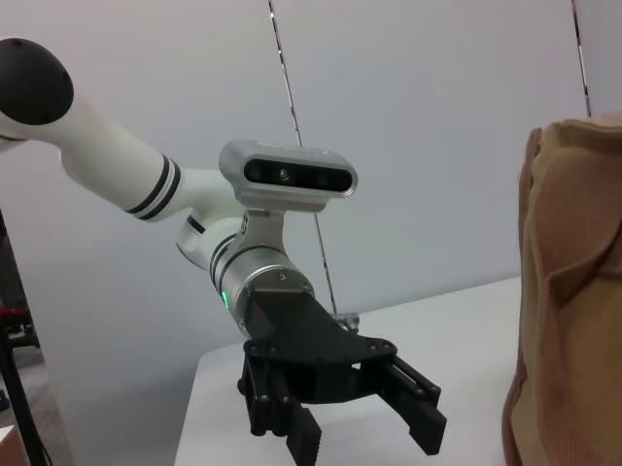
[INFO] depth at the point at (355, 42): 0.767 meters
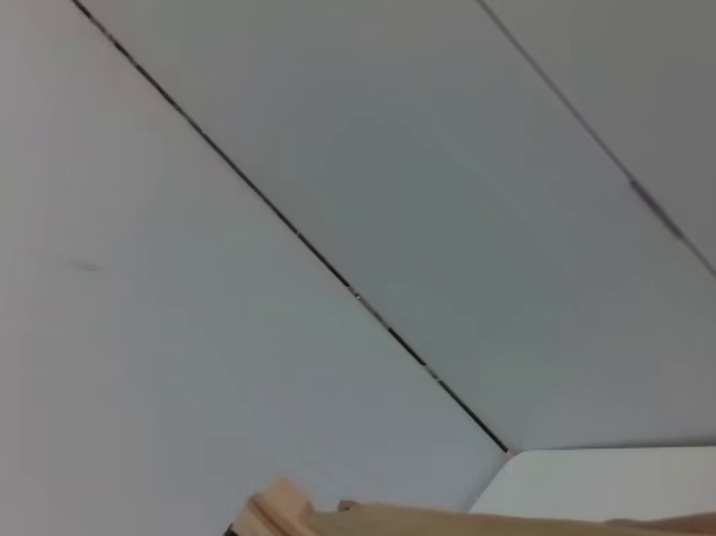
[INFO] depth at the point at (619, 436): 0.710 meters
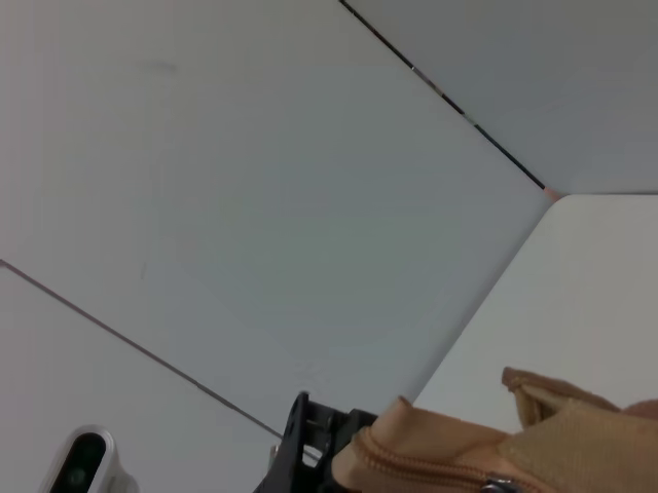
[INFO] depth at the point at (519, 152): 0.680 meters
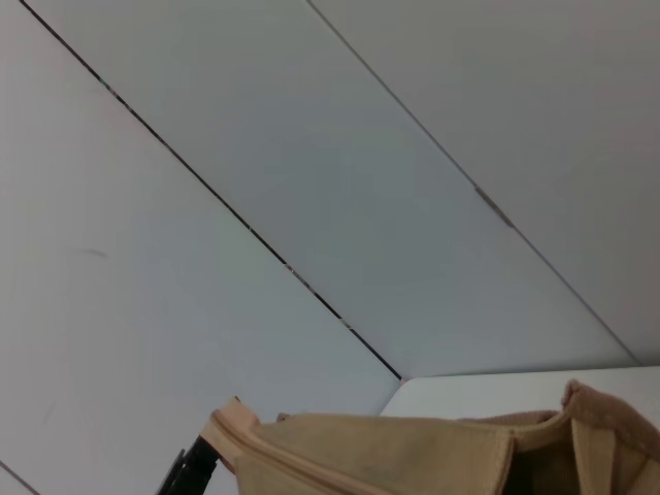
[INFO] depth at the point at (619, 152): 0.422 meters
